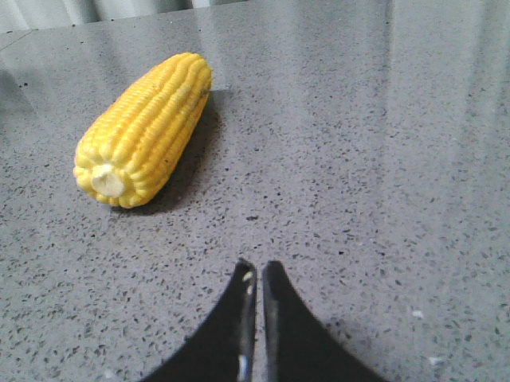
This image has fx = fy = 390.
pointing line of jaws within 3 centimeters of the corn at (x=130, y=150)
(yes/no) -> no
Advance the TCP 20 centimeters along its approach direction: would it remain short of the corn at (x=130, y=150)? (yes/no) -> no
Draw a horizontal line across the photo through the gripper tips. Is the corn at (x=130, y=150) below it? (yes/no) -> no
